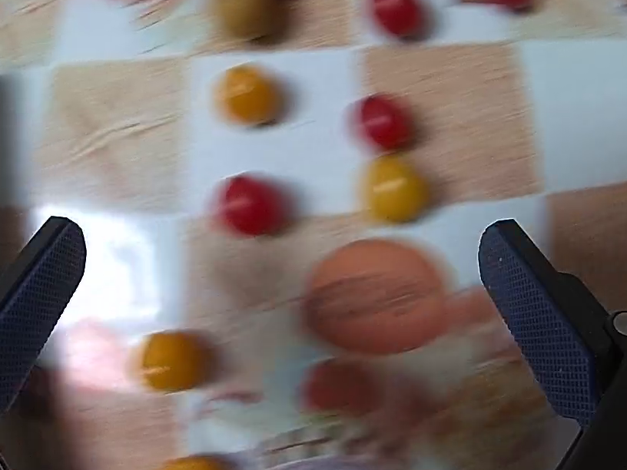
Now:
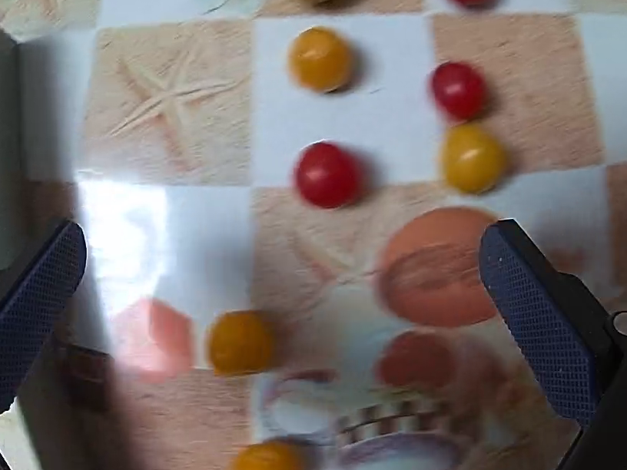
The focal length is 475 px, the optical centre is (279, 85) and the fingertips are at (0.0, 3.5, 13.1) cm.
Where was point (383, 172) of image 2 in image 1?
[306, 203]
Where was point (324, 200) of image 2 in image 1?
[247, 229]
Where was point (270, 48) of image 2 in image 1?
[204, 84]
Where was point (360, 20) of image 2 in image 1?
[290, 56]
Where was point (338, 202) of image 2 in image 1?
[261, 231]
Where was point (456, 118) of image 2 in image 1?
[382, 149]
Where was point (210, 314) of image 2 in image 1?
[144, 334]
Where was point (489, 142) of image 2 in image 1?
[411, 174]
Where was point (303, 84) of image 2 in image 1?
[232, 118]
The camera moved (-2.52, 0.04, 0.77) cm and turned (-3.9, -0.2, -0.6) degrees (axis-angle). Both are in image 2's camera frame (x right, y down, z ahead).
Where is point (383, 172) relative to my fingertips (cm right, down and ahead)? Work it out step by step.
Match in image 1: (306, 203)
Lens distortion: small
With the camera's turn undone = (306, 203) rotated by (3.9, 0.2, 0.6) degrees = (306, 169)
Shift in x = 306 - 383 = -77 px
Pixels from centre = 306 - 279 = 27 px
Depth = (focal length * move right - pixels from centre * move ahead) / shift = (475 * (-2.52) - 27 * 0.77) / (-77) = (-1197 - 20.79) / (-77) = -1217.79 / (-77) = 15.8 cm
Right of the camera ≈ 3.6 cm
Down from the camera ≈ 3.0 cm
Offset = (right, down, depth) - fingertips = (3.6, 3.0, 15.8) - (0.0, 3.5, 13.1) = (3.6, -0.5, 2.7) cm
Would closing now pinch that exact spot? no
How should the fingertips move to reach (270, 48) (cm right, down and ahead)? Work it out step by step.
Match in image 1: (204, 84)
Lens distortion: small
With the camera's turn undone = (204, 84) rotated by (3.9, 0.2, 0.6) degrees = (206, 51)
Shift in x = 206 - 270 = -64 px
Pixels from centre = 206 - 279 = -73 px
Depth = (focal length * move right - pixels from centre * move ahead) / shift = (475 * (-2.52) - (-73) * 0.77) / (-64) = (-1197 - (-56.21)) / (-64) = -1140.79 / (-64) = 17.8 cm
Right of the camera = (x - centre x) * depth / focal length = (270 - 279) * 17.8 / 475 = -0.3 cm
Down from the camera = (y - centre y) * depth / focal length = (48 - 85) * 17.8 / 475 = -1.4 cm
Offset = (right, down, depth) - fingertips = (-0.3, -1.4, 17.8) - (0.0, 3.5, 13.1) = (-0.3, -4.9, 4.7) cm
Would closing now pinch that exact spot? no
